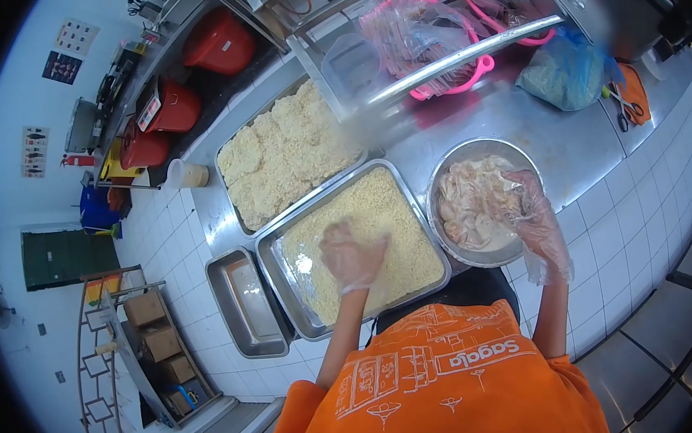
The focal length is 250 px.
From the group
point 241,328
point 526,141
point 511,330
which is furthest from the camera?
point 241,328

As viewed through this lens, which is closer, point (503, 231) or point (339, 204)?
point (503, 231)

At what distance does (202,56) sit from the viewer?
1187mm

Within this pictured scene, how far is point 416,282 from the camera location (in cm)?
48.5

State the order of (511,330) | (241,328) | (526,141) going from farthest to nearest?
1. (241,328)
2. (526,141)
3. (511,330)

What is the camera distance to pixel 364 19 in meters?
0.41

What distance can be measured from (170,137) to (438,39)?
2.16 metres

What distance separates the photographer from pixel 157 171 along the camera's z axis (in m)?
2.04

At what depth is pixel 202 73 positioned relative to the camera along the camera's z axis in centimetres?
156.3

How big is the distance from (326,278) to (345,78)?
45.9cm

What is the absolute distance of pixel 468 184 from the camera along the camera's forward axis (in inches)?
16.96

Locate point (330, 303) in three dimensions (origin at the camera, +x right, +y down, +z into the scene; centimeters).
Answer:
(-3.7, 20.5, 56.8)

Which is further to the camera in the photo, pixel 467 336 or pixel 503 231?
pixel 503 231

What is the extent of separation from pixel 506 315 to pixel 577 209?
4.166ft

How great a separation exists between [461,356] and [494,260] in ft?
0.80

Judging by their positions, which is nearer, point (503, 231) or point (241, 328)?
point (503, 231)

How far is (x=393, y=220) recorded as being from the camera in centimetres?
50.0

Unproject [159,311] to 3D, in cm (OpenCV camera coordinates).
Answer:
(-190.9, 97.6, 188.2)

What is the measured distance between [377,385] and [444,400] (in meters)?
0.07

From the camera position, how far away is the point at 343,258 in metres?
0.44

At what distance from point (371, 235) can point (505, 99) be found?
0.45m

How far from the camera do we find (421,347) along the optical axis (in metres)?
0.25

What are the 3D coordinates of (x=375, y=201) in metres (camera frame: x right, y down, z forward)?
(0.061, -0.032, 0.524)
